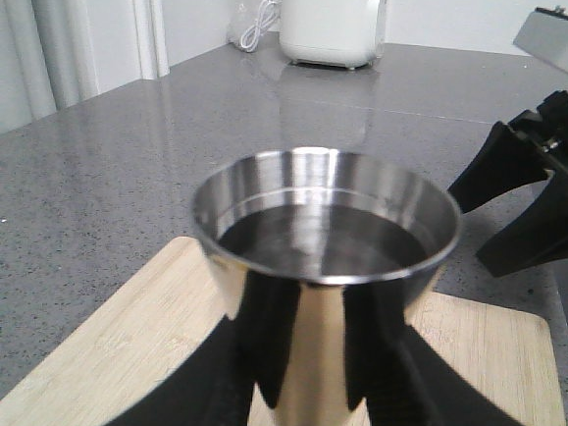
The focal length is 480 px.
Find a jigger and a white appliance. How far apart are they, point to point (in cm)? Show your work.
Jigger: pixel (326, 241), depth ≈ 10.4 cm
White appliance: pixel (332, 20), depth ≈ 92.7 cm
Gap in the image plane ≈ 34.9 cm
Depth gap = 92.7 - 10.4 = 82.3 cm
Total distance = √(gap in the image plane² + depth gap²) = √(34.9² + 82.3²) = 89.4 cm
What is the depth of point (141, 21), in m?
0.798
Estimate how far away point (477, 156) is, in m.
0.361
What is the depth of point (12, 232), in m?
0.406
